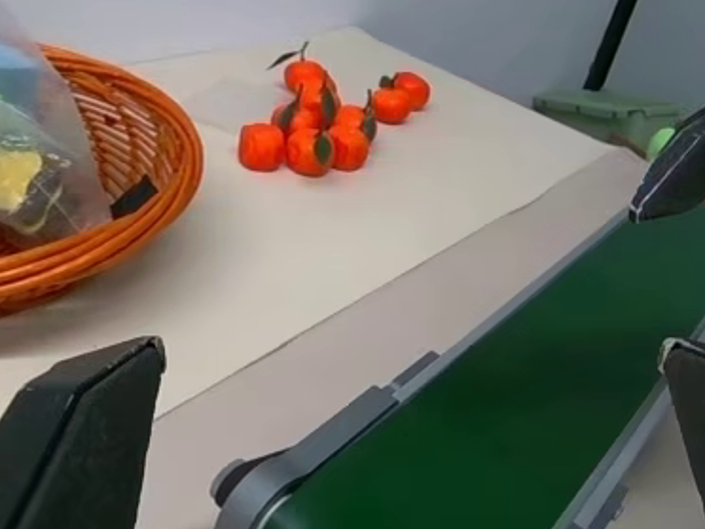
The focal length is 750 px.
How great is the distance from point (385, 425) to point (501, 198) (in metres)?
0.39

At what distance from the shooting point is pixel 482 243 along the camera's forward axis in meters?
0.57

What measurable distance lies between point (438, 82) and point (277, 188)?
365 millimetres

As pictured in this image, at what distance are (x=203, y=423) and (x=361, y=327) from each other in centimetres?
12.8

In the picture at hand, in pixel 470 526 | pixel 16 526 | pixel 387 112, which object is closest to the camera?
pixel 16 526

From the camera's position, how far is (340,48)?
2.878 feet

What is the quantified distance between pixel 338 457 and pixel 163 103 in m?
0.29

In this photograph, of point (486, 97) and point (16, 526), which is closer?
point (16, 526)

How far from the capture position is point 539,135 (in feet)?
2.60

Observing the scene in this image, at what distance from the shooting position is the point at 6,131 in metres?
0.37

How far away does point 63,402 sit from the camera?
7.4cm

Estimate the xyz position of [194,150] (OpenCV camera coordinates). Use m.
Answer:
(-0.093, -0.067, 0.447)

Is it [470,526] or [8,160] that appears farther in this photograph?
[8,160]

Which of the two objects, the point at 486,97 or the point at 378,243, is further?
the point at 486,97

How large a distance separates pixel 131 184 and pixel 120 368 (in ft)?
1.32

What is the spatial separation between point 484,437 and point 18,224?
0.24 m

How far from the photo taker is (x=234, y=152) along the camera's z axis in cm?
59.9

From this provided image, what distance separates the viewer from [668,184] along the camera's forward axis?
0.20 meters

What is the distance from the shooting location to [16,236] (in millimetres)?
370

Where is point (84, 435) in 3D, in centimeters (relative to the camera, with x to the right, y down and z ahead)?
(-2.7, 1.7, 7.3)

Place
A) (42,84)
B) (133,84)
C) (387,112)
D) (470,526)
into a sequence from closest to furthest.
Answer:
(470,526)
(42,84)
(133,84)
(387,112)

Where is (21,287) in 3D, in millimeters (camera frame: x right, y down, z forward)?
(-151, 11, 338)

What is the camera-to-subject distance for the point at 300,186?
1.908 feet
